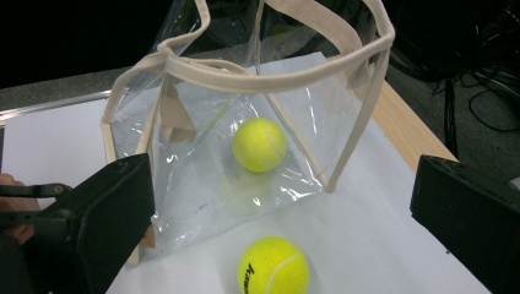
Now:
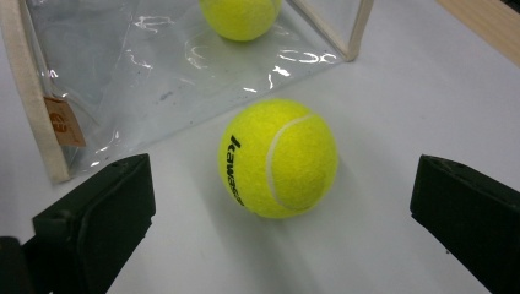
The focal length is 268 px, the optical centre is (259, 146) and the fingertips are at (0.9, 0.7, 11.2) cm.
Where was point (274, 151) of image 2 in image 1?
[272, 282]
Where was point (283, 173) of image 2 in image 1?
out of view
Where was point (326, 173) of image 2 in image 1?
[300, 292]
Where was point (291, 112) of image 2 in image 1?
[283, 254]
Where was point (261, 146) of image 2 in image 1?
[265, 276]
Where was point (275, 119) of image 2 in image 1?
[274, 259]
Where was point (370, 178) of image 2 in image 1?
[332, 285]
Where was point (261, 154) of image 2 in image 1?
[265, 281]
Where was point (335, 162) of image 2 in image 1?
[306, 285]
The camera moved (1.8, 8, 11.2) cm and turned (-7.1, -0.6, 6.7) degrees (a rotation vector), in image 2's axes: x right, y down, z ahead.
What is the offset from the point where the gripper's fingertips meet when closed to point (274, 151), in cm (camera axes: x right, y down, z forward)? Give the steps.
In image 1: (272, 282)
Lens distortion: small
With the camera's turn undone = (272, 282) rotated by (7.1, 0.6, -6.7) degrees = (287, 240)
Parallax in y = 240 - 151 = 89 px
Pixels from centre = 240 - 146 = 94 px
Depth = (focal length * move down - pixels from centre * move ahead) / parallax = (268 * 8 - 94 * 11.2) / 89 = (2144 - 1052.8) / 89 = 1091.2 / 89 = 12.3 cm
Right of the camera = (x - centre x) * depth / focal length = (274 - 259) * 12.3 / 268 = 0.7 cm
Down from the camera = (y - centre y) * depth / focal length = (151 - 146) * 12.3 / 268 = 0.2 cm
From the fingertips = (right, down, depth) - fingertips = (0.7, 0.2, 12.3) - (0.9, 0.7, 11.2) = (-0.2, -0.5, 1.1) cm
If I closed now, would that point be between the fingertips? maybe
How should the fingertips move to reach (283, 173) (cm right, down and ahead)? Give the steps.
In image 1: out of view, so can't triangulate
Depth by eye: about 12.2 cm
Right of the camera = (x - centre x) * depth / focal length = (283 - 259) * 12.2 / 268 = 1.1 cm
Down from the camera = (y - centre y) * depth / focal length = (173 - 146) * 12.2 / 268 = 1.2 cm
From the fingertips = (right, down, depth) - fingertips = (1.1, 1.2, 12.2) - (0.9, 0.7, 11.2) = (0.2, 0.5, 1.0) cm
If I closed now, would that point be between the fingertips? maybe
